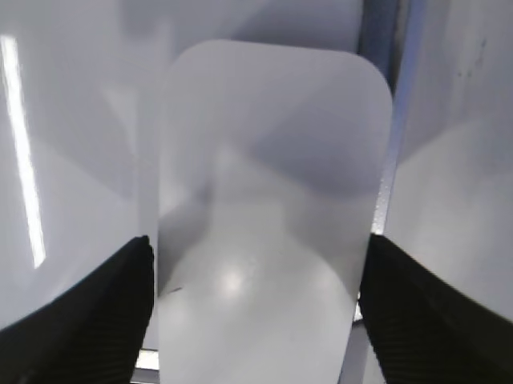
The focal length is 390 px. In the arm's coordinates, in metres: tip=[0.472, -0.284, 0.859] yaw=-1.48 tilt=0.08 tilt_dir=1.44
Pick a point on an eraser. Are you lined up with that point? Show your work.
Eraser: at (268, 201)
Where the gripper would land: (254, 259)
Error right in the image ≈ 0.004 m
Error up in the image ≈ 0.025 m
Image right, in the arm's axes = (cos(yaw), sin(yaw)) = (cos(-1.48), sin(-1.48)) = (0.091, -0.996)
Image up, in the arm's axes = (-sin(yaw), cos(yaw)) = (0.996, 0.091)
Move = error right × image right + error up × image up = 0.004 × (0.091, -0.996) + 0.025 × (0.996, 0.091) = (0.025, -0.002) m
Goal = tip + move = (0.472, -0.284) + (0.025, -0.002) = (0.497, -0.286) m
Distance to move = √(0.025² + (-0.002)²) = 0.025 m
Lined up (within 0.02 m)? 0.025 ≥ 0.02, so no
